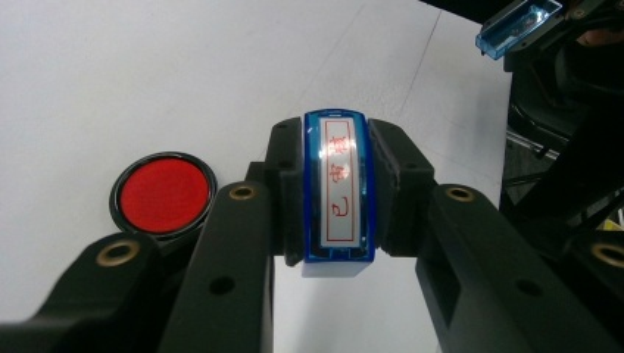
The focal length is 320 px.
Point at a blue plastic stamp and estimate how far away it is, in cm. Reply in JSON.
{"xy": [339, 180], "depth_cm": 8.9}
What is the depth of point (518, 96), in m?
0.739
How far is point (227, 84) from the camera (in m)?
0.292
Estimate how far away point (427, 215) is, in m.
0.080
